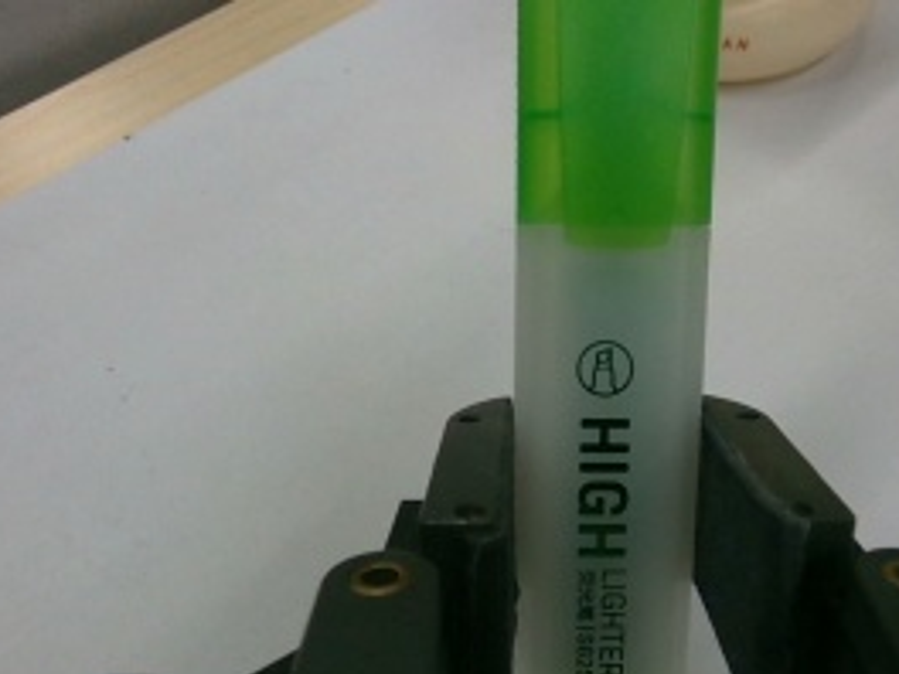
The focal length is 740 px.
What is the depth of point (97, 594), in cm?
18.2
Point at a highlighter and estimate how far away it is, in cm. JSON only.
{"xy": [618, 56], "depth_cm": 8.0}
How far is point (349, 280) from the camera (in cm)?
23.1
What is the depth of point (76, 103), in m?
0.335
